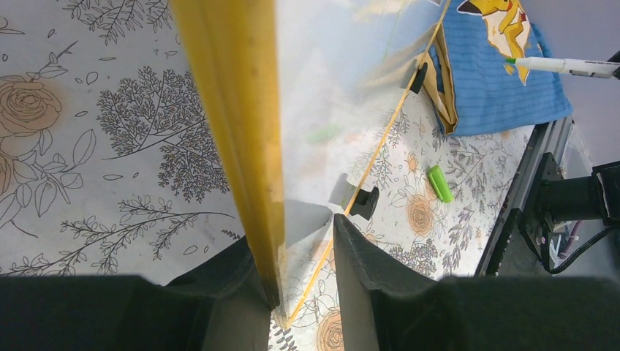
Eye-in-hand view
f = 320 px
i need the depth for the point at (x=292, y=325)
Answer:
Its depth is about 21.1 cm.
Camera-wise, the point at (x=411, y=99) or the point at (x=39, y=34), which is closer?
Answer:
The point at (x=39, y=34) is nearer.
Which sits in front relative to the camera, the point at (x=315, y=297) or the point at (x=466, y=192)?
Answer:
The point at (x=315, y=297) is nearer the lens.
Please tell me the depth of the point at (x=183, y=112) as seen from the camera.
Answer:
Looks like 19.7 cm.
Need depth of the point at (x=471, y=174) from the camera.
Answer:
The point at (x=471, y=174) sits about 38.8 cm away.
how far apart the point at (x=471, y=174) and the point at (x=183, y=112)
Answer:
34.1 cm
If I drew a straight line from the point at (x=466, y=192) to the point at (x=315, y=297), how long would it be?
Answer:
24.3 cm or so.
